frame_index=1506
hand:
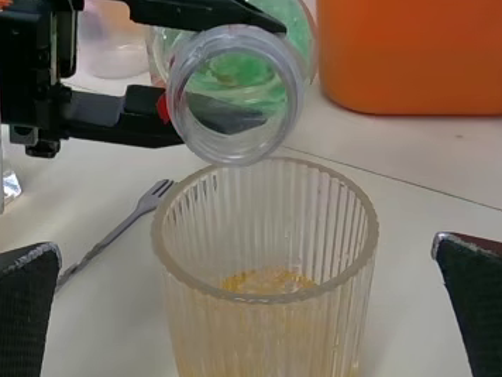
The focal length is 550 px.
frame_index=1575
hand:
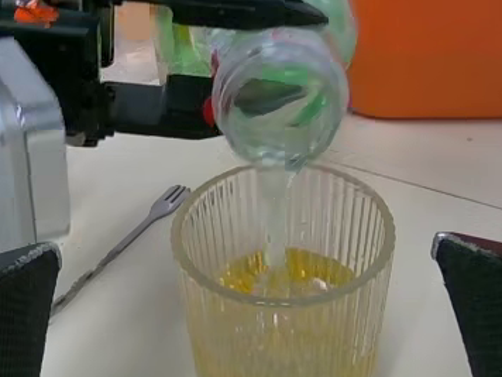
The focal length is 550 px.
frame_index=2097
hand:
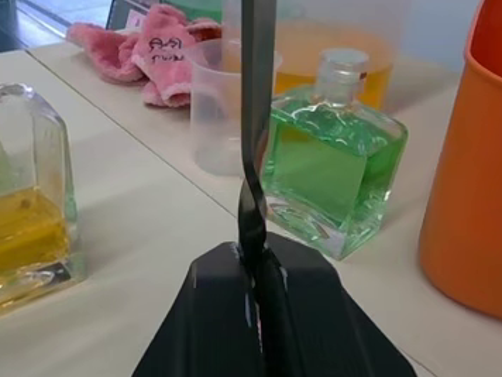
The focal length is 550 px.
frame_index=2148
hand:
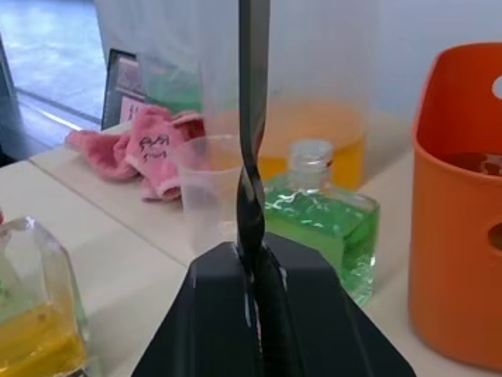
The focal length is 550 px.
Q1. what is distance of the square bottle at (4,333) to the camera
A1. 30.1 cm

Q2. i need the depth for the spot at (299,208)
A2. 40.2 cm

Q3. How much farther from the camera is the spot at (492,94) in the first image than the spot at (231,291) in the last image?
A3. 29.7 cm

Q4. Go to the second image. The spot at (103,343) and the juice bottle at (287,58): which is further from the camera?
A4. the spot at (103,343)

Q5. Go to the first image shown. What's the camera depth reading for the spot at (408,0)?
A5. 33.3 cm

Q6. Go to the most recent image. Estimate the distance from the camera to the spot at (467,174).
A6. 30.6 cm

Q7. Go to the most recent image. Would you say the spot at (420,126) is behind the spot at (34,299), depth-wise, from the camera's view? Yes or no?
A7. yes

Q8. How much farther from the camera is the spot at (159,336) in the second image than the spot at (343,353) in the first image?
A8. 8.1 cm

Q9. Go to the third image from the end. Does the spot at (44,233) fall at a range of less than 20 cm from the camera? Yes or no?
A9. yes

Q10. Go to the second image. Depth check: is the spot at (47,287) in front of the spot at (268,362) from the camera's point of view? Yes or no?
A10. yes

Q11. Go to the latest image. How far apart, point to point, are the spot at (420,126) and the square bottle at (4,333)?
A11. 29.1 cm

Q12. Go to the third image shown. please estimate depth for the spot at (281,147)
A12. 38.8 cm

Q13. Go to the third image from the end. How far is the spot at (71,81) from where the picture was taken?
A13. 17.0 cm

